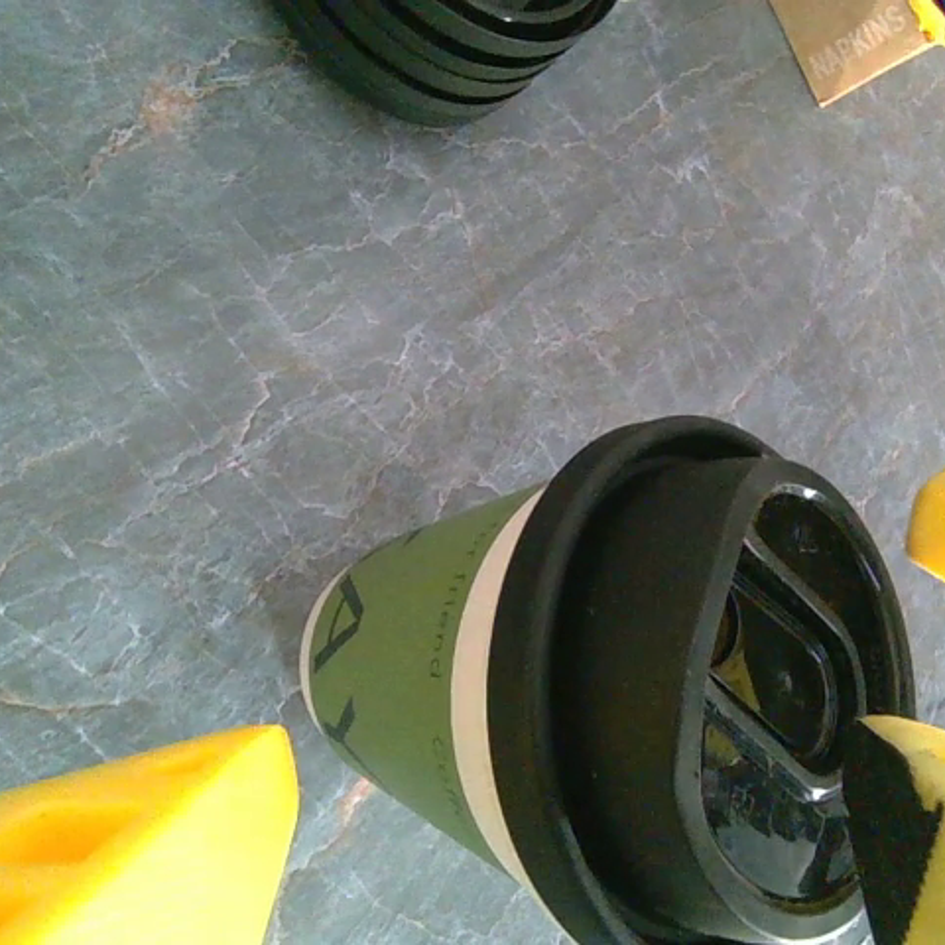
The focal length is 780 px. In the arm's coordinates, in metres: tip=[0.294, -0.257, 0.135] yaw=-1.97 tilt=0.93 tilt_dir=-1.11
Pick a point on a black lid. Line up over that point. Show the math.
Black lid: at (693, 670)
Going straight down, the gripper lands at: (520, 752)
Error right in the image ≈ 0.011 m
Error up in the image ≈ 0.010 m
Image right, in the arm's axes = (cos(yaw), sin(yaw)) = (cos(-1.97), sin(-1.97)) = (-0.389, -0.921)
Image up, in the arm's axes = (-sin(yaw), cos(yaw)) = (0.921, -0.389)
Move = error right × image right + error up × image up = 0.011 × (-0.389, -0.921) + 0.010 × (0.921, -0.389) = (0.005, -0.014) m
New position = tip + move = (0.294, -0.257) + (0.005, -0.014) = (0.299, -0.271) m
Distance to move = √(0.005² + (-0.014)²) = 0.015 m
Already lined up (within 0.02 m)? 0.015 < 0.02, so yes
